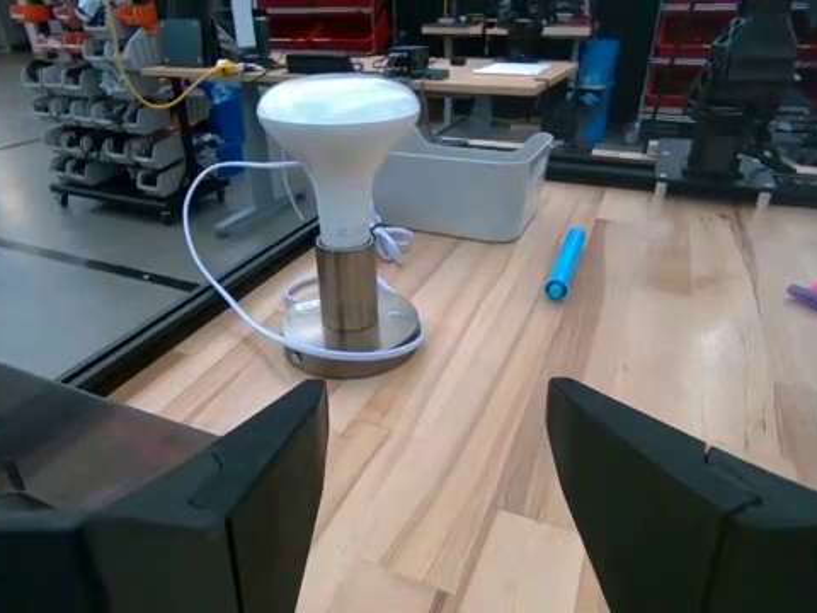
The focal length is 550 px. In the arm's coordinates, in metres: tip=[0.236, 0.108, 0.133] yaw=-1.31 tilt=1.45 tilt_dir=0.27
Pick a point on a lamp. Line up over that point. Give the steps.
Lamp: at (337, 118)
Where the gripper would land: below the image
Offset right in the image ≈ -0.040 m
Offset up in the image ≈ 0.218 m
Image right, in the arm's axes = (cos(yaw), sin(yaw)) = (cos(-1.31), sin(-1.31)) = (0.258, -0.966)
Image up, in the arm's axes = (-sin(yaw), cos(yaw)) = (0.966, 0.258)
Move = offset right × image right + offset up × image up = -0.040 × (0.258, -0.966) + 0.218 × (0.966, 0.258) = (0.200, 0.095) m
Goal = tip + move = (0.236, 0.108) + (0.200, 0.095) = (0.436, 0.203) m
Length of the move = √(0.200² + 0.095²) = 0.221 m
Lined up before the move (within 0.02 m)? 0.221 ≥ 0.02, so no
